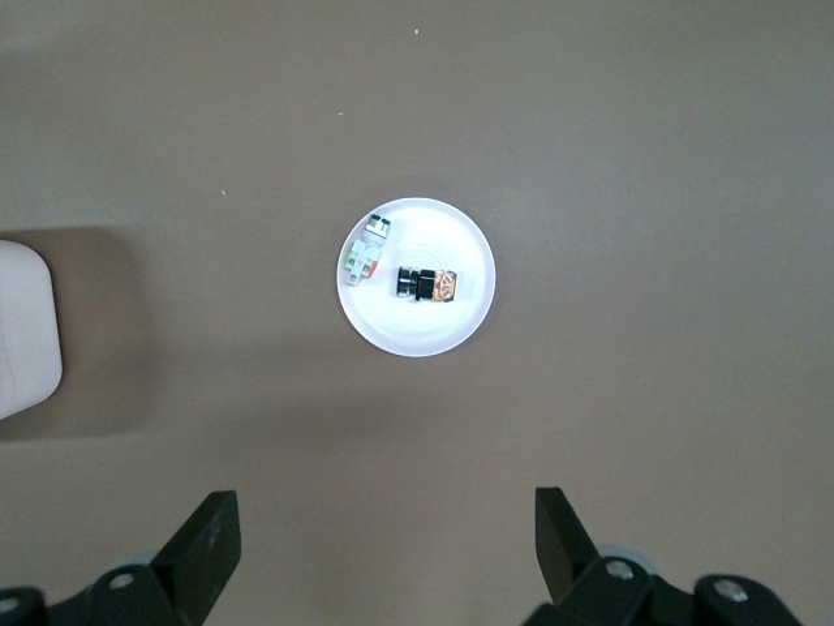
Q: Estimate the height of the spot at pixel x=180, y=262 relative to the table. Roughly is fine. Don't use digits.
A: Zero millimetres
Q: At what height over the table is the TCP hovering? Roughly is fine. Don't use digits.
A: Four hundred forty-seven millimetres
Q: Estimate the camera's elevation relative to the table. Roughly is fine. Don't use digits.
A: Six hundred six millimetres
